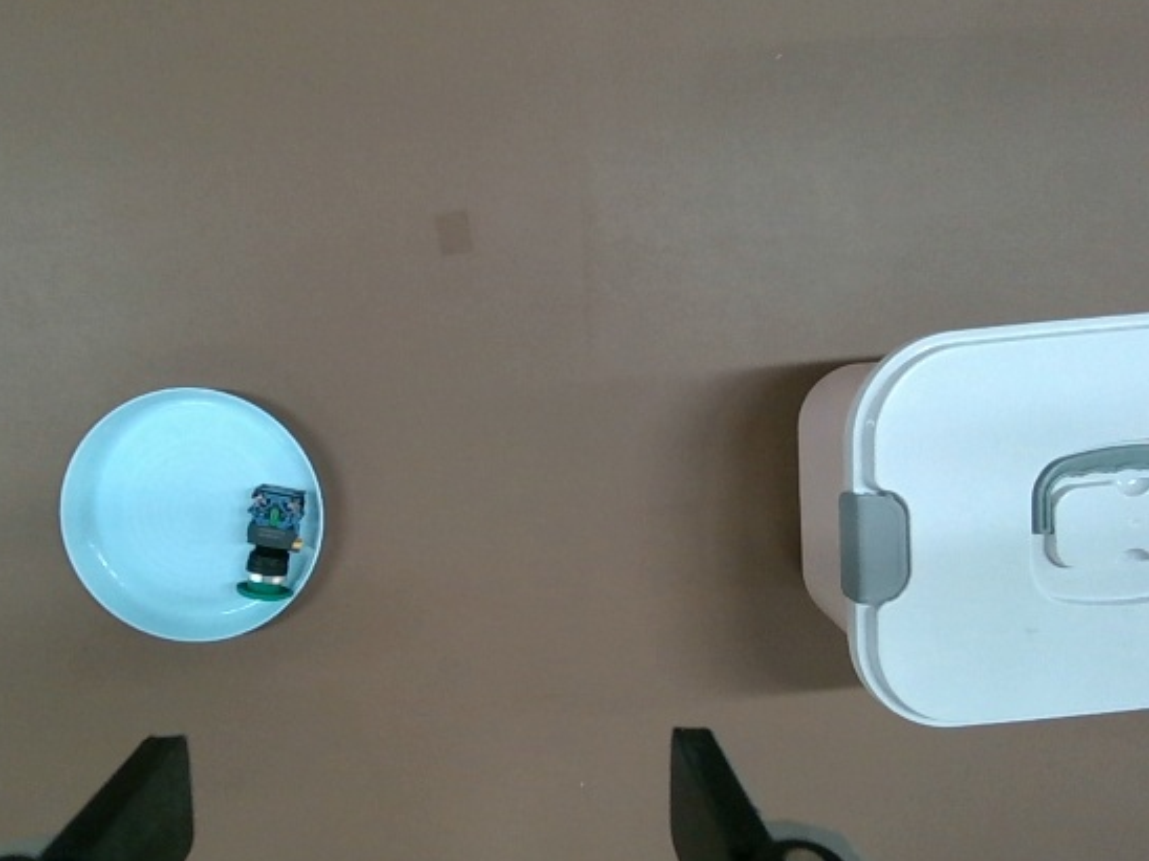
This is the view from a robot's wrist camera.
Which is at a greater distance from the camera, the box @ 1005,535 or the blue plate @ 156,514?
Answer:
Probably the blue plate.
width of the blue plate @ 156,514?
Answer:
Around 186 millimeters, I'd say.
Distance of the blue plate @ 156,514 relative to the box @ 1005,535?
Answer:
Just about 555 millimeters.
